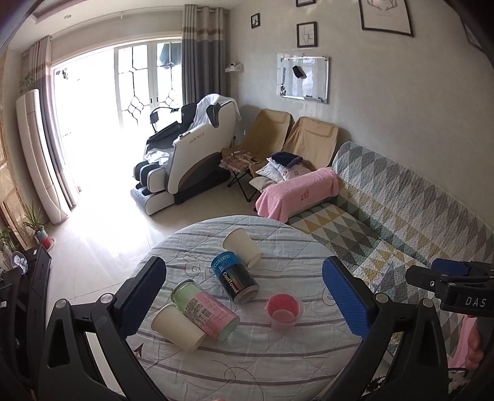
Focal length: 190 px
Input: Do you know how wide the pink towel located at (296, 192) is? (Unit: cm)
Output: 22.4
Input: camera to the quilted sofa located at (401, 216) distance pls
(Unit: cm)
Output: 89.1
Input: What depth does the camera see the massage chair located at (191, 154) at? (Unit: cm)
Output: 176.5
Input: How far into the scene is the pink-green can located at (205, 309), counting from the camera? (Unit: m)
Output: 0.305
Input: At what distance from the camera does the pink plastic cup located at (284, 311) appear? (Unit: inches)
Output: 14.0
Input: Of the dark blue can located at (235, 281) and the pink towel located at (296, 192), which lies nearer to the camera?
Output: dark blue can
